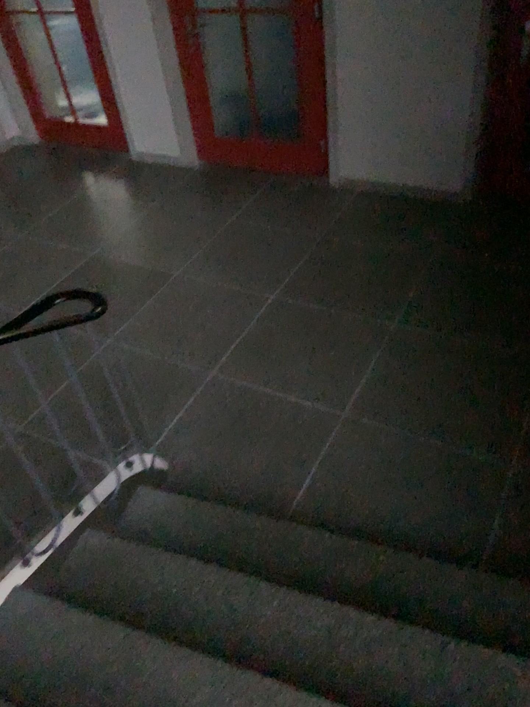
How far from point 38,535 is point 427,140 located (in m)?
3.18

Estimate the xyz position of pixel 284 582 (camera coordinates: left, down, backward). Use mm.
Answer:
(-69, 797, -1979)

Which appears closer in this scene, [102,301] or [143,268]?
[102,301]

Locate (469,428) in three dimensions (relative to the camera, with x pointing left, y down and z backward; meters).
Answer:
(-0.90, 0.36, -2.56)

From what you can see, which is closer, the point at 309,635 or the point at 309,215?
the point at 309,635

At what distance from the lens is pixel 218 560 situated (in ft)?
6.77

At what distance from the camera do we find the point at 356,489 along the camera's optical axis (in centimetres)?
240

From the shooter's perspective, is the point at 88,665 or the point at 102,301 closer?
the point at 88,665

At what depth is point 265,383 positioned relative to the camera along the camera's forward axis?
9.50 feet

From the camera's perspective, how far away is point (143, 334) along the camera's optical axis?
3277 millimetres

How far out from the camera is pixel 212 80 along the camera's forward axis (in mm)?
4387

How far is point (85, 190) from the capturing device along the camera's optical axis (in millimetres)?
4688

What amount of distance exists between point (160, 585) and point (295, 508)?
2.23 ft

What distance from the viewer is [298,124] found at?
4211 millimetres

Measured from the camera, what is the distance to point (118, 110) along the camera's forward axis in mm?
4809

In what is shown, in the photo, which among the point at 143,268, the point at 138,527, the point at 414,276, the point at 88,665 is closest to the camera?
the point at 88,665

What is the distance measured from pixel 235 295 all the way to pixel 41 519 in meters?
1.61

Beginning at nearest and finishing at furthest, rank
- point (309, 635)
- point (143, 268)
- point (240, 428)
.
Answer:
point (309, 635) → point (240, 428) → point (143, 268)

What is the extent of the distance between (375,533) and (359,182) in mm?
2735

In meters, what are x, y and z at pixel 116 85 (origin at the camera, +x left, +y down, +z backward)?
(1.18, -2.07, -4.68)

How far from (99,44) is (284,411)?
11.2 feet

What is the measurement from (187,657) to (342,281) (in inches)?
91.5

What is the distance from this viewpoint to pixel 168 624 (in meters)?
1.71
